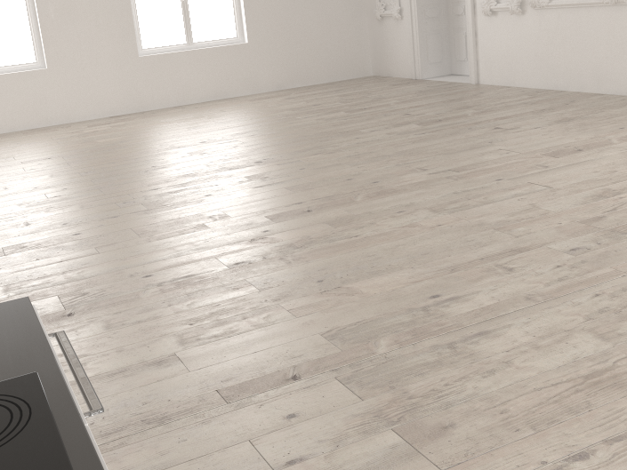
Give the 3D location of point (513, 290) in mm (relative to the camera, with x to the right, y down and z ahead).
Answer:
(935, 255, 3724)

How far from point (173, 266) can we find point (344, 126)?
447cm

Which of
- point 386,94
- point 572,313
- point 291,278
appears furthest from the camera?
point 386,94

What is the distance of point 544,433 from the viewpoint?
2571 mm

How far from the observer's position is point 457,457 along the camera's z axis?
2488 mm

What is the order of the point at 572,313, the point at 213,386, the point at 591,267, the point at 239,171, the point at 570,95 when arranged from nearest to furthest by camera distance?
the point at 213,386
the point at 572,313
the point at 591,267
the point at 239,171
the point at 570,95

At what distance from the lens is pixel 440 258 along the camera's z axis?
423 cm

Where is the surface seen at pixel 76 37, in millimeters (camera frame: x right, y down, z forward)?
(-3441, -2859, 11168)

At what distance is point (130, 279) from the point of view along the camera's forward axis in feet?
14.4

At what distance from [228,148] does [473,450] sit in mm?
5904

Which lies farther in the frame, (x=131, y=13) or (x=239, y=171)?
(x=131, y=13)

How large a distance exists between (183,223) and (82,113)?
6.76 metres

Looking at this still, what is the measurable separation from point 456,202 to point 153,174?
121 inches

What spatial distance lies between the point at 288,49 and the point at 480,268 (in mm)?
9327

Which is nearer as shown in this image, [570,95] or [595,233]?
[595,233]

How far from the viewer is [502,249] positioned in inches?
169

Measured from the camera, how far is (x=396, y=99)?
1027cm

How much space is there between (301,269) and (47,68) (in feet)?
26.9

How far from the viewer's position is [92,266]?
470 centimetres

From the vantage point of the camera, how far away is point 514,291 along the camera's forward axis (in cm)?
370

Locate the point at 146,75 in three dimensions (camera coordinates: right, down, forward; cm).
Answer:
(-254, -243, 1174)

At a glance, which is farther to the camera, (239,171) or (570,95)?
(570,95)

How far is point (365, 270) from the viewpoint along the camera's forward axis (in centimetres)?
417
